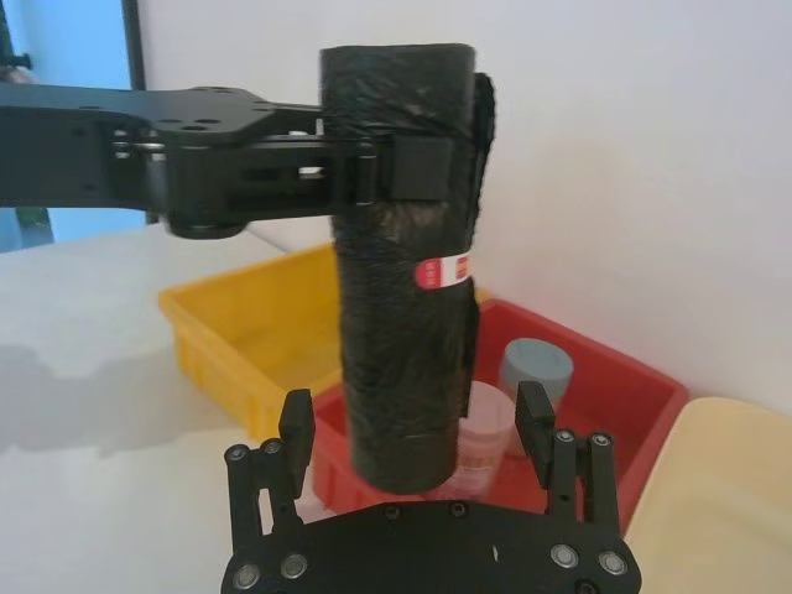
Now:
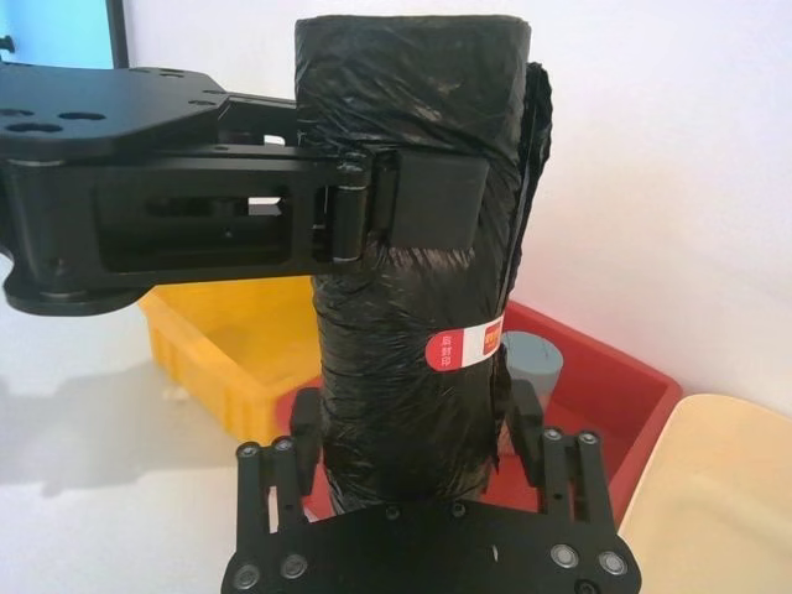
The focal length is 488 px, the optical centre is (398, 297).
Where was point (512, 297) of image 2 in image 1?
[522, 303]
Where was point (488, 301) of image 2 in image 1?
moved
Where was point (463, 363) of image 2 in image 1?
moved
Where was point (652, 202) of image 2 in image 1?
[657, 212]
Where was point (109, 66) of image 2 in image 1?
[126, 83]
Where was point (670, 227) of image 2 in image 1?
[674, 235]
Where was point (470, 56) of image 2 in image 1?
moved
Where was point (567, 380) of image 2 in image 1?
[576, 385]
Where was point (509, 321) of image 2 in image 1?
[519, 328]
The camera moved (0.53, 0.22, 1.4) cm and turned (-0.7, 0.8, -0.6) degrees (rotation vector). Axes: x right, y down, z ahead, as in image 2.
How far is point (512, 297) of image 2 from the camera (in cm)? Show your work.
Same point in image 1: (522, 303)
Lens distortion: small
With the camera's turn undone = (522, 303) rotated by (0.7, -0.8, 0.6) degrees = (515, 298)
Parallax in x = 515 - 512 = 3 px, too small to triangulate
Depth by eye ≈ 43.4 cm
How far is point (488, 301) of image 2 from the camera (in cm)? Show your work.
Same point in image 1: it moved, so can't triangulate
Depth by eye ≈ 11.8 cm
